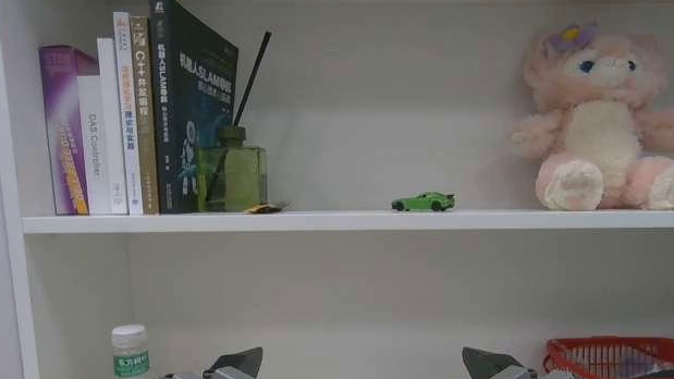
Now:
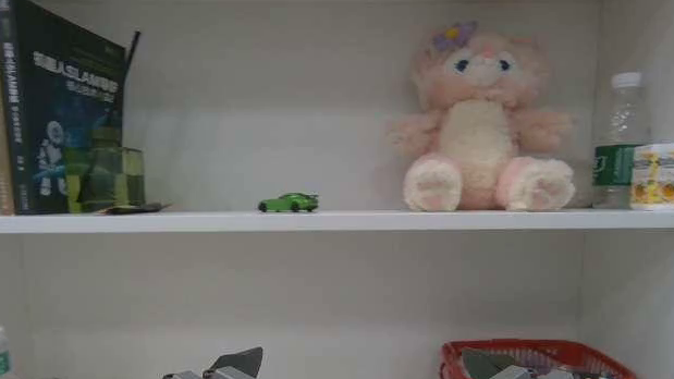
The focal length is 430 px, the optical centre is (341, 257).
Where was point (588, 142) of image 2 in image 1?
out of view
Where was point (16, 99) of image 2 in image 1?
[165, 99]
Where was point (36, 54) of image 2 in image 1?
[181, 55]
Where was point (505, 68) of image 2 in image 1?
[632, 68]
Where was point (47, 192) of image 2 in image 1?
[186, 191]
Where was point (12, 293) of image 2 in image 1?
[121, 292]
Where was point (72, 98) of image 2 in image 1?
[200, 98]
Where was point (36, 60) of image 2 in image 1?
[181, 61]
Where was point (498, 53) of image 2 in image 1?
[625, 54]
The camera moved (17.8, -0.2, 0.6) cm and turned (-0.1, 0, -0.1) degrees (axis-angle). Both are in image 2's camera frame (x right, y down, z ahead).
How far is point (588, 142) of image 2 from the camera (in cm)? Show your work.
In image 1: out of view, so can't triangulate
Estimated depth ≈ 69.5 cm
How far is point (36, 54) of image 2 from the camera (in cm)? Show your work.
In image 1: (181, 55)
Lens distortion: small
With the camera's turn undone = (181, 55) rotated by (0.1, 0, 0.1) degrees = (181, 54)
Disparity in x = 181 − 36 = 145 px
Pixels from centre = 181 − 341 = -160 px
Depth = (focal length × move right − pixels from centre × move ahead) ÷ disparity = (430 × 17.8 − (-160) × 0.6) ÷ 145 = (7654 − (-96)) ÷ 145 = 7750 ÷ 145 = 53.4 cm
